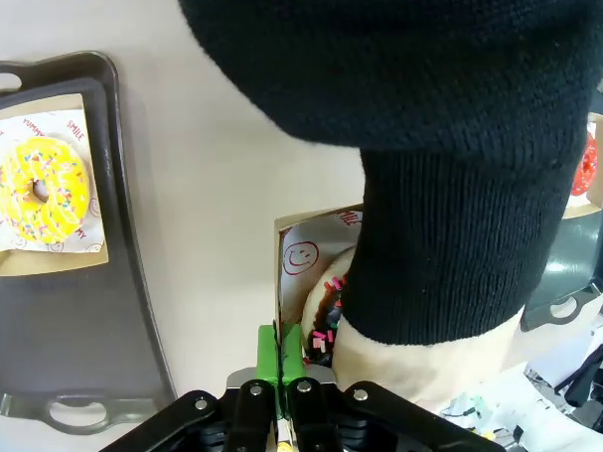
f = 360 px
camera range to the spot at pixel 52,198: 24 cm
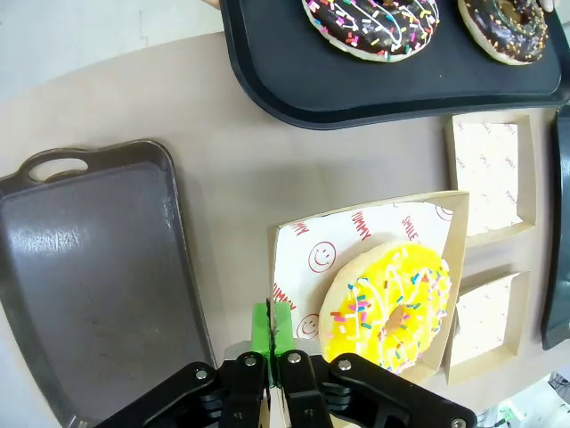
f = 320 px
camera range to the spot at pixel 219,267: 34 cm
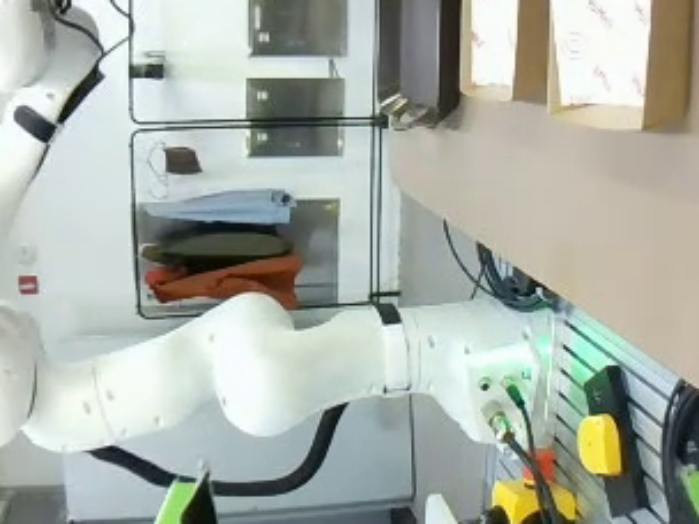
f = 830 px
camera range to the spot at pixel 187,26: 416 cm
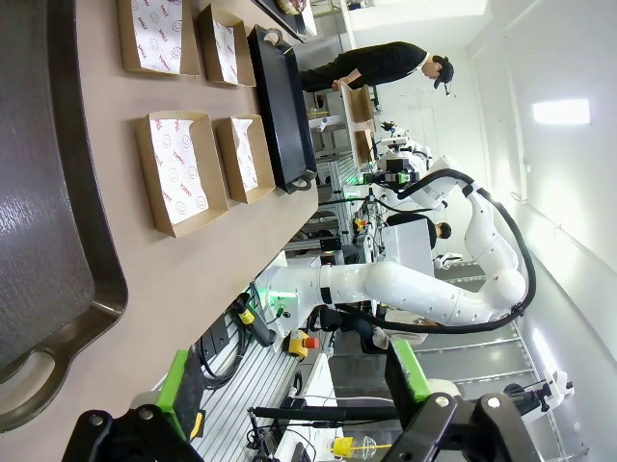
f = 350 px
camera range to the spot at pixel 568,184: 252 cm
